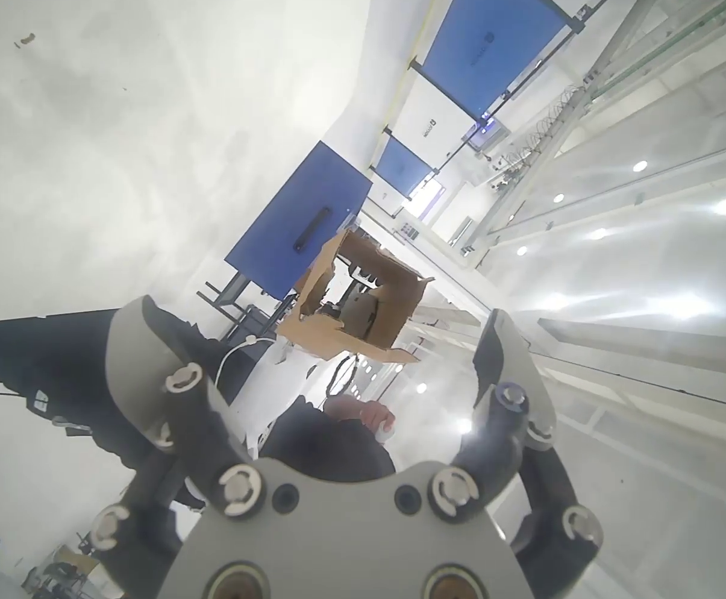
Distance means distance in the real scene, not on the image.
The vector from point [528, 247] to point [90, 144] has a length of 705 cm.
The distance between the lens and point [181, 17] is 20 cm.
From the lens, point [528, 247] is about 613 cm away.
Point [90, 144] lies at roughly 20 cm from the camera.
Looking at point [399, 390] and point [179, 83], the camera sits closer to point [179, 83].
In this image, the depth of point [484, 259] is roughly 699 cm.
Point [181, 17] and point [156, 229] sit about 24 cm from each other.
The estimated depth of point [156, 229] from the camera is 35 cm.
